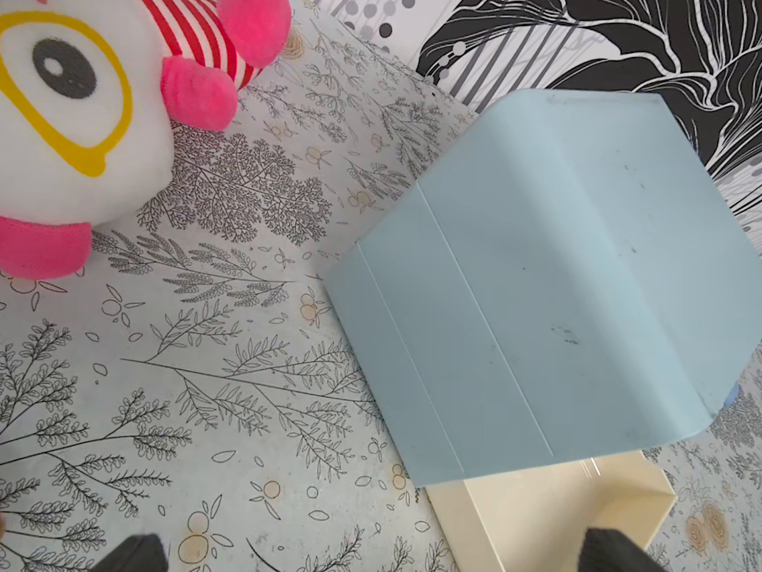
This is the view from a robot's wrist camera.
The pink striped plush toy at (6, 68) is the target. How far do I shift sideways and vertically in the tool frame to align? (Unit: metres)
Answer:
0.130 m left / 0.082 m up.
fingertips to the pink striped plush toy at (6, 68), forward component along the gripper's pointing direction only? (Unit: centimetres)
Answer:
11.8 cm.
